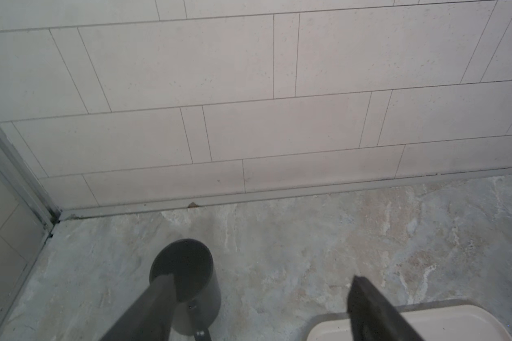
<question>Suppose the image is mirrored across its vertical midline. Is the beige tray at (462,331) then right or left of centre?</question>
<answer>left</answer>
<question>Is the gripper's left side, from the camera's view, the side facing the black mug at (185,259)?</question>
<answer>yes</answer>
